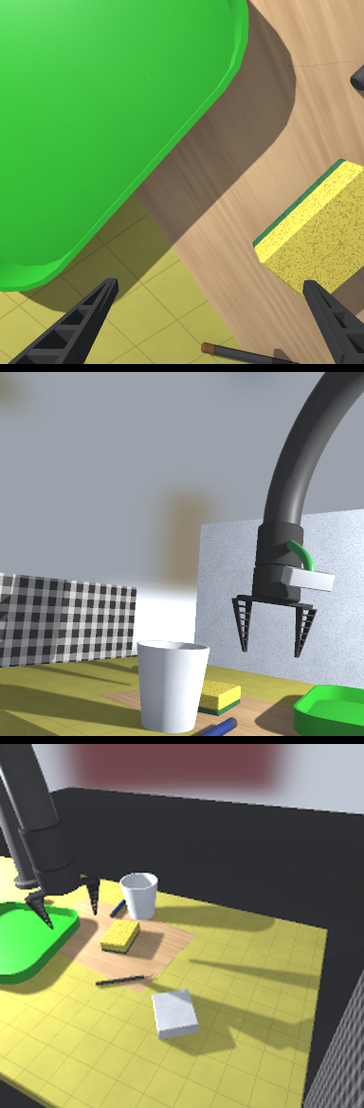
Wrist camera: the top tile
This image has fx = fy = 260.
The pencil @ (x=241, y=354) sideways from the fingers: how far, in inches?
Right 1.0 in
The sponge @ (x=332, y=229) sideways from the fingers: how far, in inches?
Right 3.0 in
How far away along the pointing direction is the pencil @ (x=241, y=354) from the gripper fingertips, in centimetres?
Approx. 6.7 cm
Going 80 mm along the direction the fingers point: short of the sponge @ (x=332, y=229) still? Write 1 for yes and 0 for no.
0
